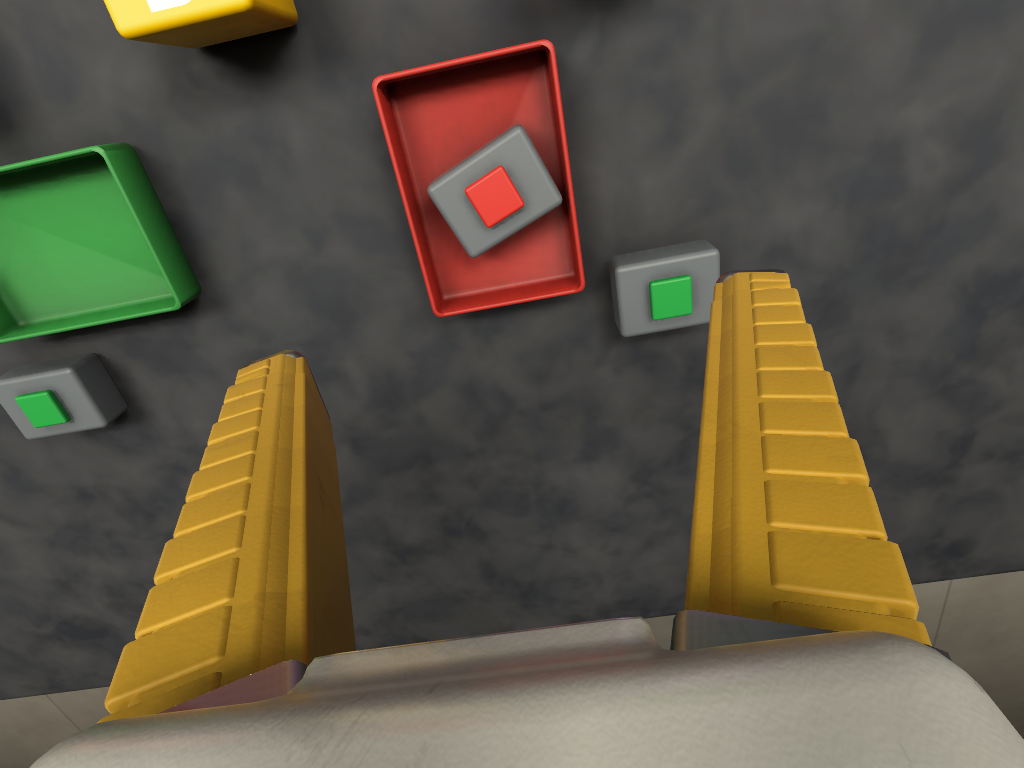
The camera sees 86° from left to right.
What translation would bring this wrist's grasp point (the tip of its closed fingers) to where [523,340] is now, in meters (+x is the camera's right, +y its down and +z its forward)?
(0.009, -0.022, 0.228)

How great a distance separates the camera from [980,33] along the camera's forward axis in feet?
1.009

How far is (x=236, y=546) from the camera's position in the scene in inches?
3.40

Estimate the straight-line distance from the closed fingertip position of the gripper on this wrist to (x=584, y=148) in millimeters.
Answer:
220

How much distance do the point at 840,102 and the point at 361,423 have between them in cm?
38.6

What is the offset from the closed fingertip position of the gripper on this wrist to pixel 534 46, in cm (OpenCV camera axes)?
(1.2, -16.7, 11.7)

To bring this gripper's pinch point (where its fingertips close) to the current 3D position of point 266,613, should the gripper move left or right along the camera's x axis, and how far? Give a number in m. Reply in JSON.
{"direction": "left", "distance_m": 0.033}

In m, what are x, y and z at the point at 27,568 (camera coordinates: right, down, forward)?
(-0.448, 0.171, 0.504)

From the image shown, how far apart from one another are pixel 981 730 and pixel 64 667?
30.82 inches

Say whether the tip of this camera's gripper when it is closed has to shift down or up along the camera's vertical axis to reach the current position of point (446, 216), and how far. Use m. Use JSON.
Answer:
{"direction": "up", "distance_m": 0.090}

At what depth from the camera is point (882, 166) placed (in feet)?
1.118

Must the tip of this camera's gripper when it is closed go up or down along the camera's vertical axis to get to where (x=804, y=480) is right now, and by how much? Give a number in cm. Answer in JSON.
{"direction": "down", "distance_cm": 2.3}

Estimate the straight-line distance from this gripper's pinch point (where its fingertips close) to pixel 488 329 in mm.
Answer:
227

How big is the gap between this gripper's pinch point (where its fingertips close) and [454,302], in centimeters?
21.0

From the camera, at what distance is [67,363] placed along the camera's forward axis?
384 millimetres

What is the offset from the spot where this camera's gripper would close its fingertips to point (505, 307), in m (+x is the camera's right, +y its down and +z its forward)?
(-0.004, -0.045, 0.216)

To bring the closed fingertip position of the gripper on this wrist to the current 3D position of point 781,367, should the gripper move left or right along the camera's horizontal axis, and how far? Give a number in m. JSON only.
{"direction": "right", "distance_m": 0.051}

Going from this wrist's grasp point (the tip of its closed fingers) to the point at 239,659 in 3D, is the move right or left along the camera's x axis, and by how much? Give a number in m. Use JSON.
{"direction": "left", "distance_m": 0.033}

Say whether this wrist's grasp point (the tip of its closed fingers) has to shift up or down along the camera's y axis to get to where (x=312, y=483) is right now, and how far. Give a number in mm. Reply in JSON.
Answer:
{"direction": "down", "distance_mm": 29}

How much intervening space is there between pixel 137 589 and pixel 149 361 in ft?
0.838
